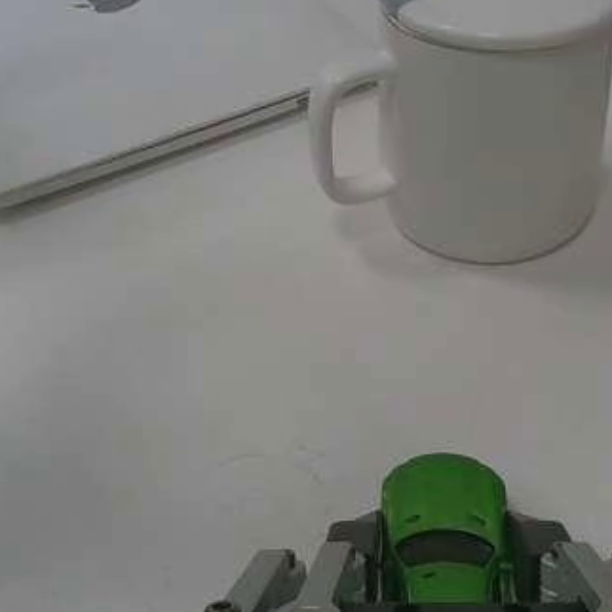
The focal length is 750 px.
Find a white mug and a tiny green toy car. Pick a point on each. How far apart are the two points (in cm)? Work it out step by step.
White mug: pixel (495, 95), depth ≈ 24.9 cm
Tiny green toy car: pixel (443, 500), depth ≈ 20.0 cm
Offset across the image ≈ 12.9 cm
Depth offset = 24.9 − 20.0 = 4.9 cm
Distance = √(offset across the image² + depth offset²) = √(12.9² + 4.9²) = 13.8 cm
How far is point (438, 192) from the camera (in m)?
0.284
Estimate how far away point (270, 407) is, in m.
0.262
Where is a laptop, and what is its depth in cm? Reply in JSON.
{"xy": [94, 44], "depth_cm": 41.1}
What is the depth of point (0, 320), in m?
0.295
